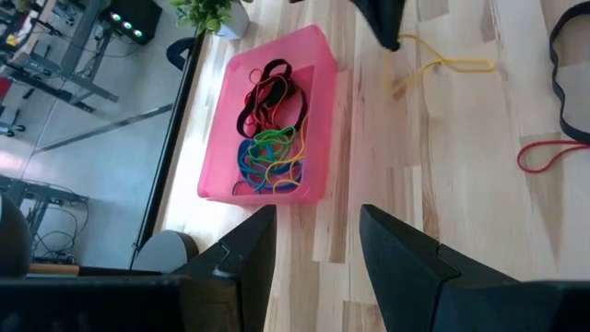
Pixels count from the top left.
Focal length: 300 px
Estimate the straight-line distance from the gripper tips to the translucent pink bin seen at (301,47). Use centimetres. about 41.6 centimetres
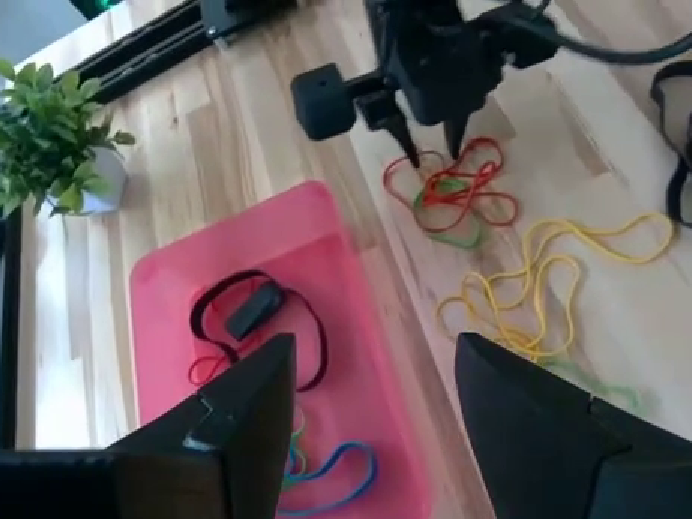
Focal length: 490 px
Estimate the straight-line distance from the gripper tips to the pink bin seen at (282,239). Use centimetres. about 33.5 centimetres
